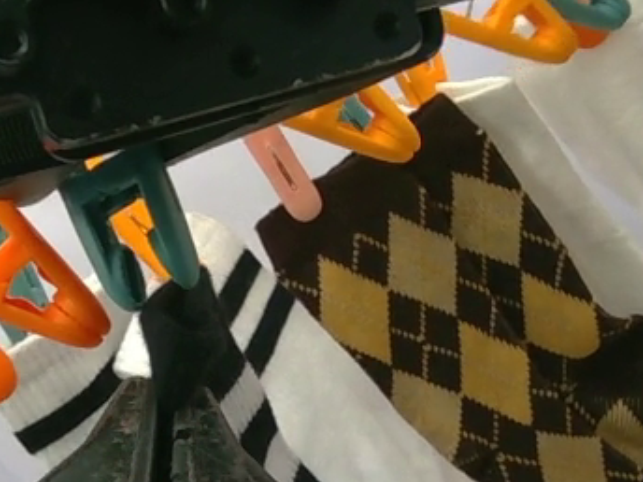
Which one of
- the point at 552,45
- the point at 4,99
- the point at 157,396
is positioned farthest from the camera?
the point at 552,45

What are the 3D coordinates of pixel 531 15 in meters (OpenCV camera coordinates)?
(0.063, -0.069, 0.270)

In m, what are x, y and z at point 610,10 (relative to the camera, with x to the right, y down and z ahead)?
(0.089, -0.072, 0.279)

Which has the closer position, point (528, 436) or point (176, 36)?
point (176, 36)

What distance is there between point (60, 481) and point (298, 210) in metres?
0.24

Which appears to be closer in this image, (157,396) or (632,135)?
(157,396)

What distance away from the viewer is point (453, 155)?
343 millimetres

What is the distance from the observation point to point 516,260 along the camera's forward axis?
0.35m

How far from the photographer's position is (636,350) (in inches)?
14.36

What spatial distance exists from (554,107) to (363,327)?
113 millimetres

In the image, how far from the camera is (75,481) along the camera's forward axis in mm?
88

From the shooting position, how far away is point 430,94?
1.146 ft

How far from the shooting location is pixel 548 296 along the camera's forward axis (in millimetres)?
357

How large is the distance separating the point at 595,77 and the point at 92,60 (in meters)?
0.27

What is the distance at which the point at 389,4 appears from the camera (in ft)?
0.36

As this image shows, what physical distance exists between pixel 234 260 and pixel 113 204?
0.14m

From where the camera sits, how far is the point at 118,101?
9.2cm
